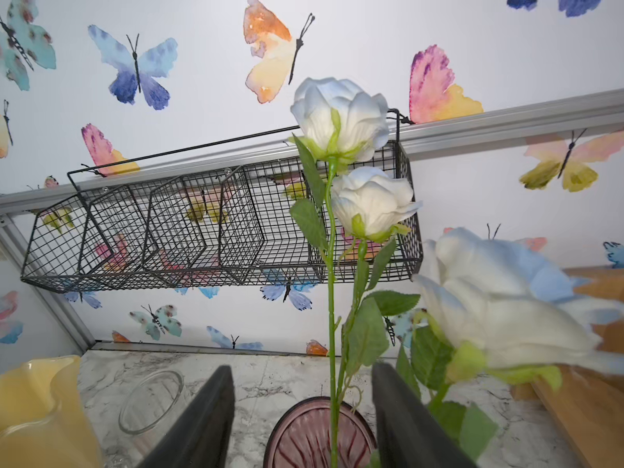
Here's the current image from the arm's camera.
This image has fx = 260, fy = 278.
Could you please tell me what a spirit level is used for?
A spirit level is used to check whether a surface is perfectly horizontal or vertical.
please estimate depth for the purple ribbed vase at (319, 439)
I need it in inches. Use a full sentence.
The purple ribbed vase at (319, 439) sits 9.8 inches from the camera.
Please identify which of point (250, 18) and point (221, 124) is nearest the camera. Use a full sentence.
From the camera's viewpoint, the closer of point (250, 18) and point (221, 124) is point (250, 18).
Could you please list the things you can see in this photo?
I can see white flowers with green stems, a purple ribbed vase, a clear glass container, a yellow container, a black wire rack and butterfly-patterned walls.
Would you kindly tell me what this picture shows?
The picture shows white artificial-looking flowers in front of a black wire rack and a wall decorated with colourful butterflies.
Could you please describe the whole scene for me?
White flowers on green stems rise in front of a white wall covered with colourful butterflies, where a black wire rack hangs. Below, a purple ribbed vase, a clear glass container and a yellow container are gathered near a marble-patterned surface. Dark gripper fingers reach in from the bottom edge.
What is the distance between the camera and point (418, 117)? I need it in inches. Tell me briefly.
The camera sees point (418, 117) at a depth of 14.7 inches.
